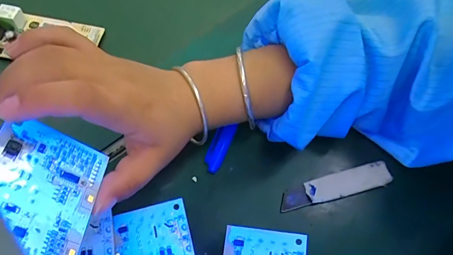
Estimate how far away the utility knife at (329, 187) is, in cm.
27.8
